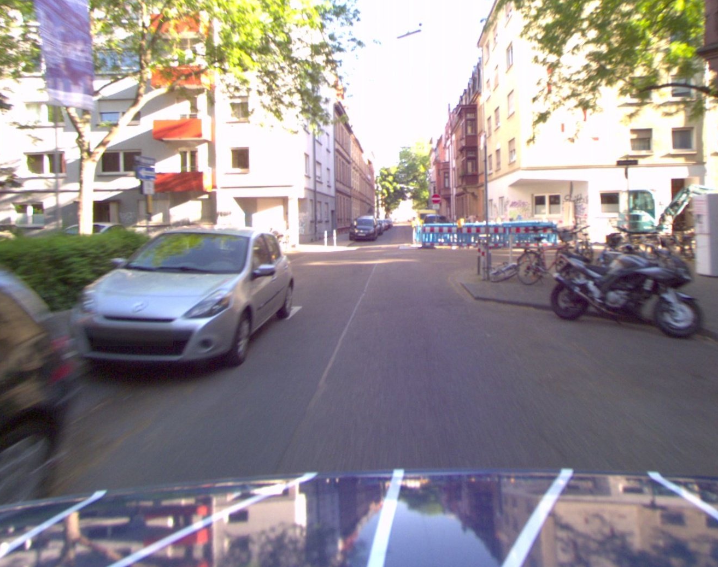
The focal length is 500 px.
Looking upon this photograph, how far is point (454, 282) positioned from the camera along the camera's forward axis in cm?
1253

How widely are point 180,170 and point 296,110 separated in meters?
8.91

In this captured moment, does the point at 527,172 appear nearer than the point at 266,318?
No

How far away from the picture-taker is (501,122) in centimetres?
2963

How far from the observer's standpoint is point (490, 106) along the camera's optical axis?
3335 cm

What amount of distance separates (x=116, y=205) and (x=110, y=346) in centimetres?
2567

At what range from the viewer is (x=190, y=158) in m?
27.3

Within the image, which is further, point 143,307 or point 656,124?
point 656,124

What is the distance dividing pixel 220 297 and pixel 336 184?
123 feet

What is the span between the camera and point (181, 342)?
496 cm

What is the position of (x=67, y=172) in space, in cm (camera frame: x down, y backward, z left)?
(-712, -3238, 1822)

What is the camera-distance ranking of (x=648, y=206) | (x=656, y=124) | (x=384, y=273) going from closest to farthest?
(x=384, y=273), (x=648, y=206), (x=656, y=124)

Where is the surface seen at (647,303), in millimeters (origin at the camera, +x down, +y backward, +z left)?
(253, -6241, -3758)

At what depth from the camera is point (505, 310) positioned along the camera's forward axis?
8.65 m

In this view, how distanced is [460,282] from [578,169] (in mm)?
16101

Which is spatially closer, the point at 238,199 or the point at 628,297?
the point at 628,297

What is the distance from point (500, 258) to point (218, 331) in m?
14.4

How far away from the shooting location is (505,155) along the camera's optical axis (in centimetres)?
2900

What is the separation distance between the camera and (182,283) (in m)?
5.79

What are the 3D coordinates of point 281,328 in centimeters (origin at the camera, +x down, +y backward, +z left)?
(66, -818, 118)

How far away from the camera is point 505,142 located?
2902 centimetres

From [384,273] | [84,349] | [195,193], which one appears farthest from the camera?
[195,193]

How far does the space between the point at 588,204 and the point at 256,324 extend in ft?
76.1
